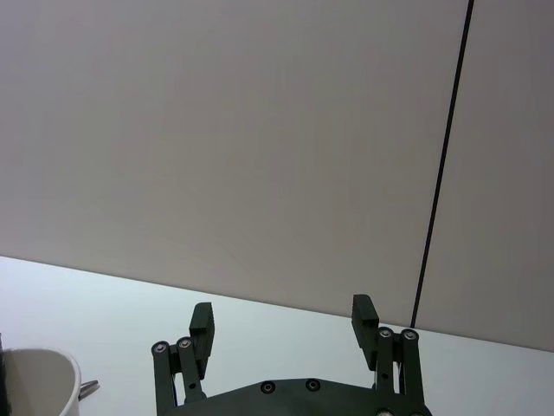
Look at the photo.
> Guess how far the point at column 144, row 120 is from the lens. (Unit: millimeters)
396 millimeters.
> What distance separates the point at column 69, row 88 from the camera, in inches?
16.2 inches.
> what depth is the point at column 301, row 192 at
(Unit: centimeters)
36.8 centimeters.
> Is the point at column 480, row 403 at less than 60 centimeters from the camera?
Yes.
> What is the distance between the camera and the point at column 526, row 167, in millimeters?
292 millimeters.
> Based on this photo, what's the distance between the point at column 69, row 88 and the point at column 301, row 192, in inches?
12.2 inches.
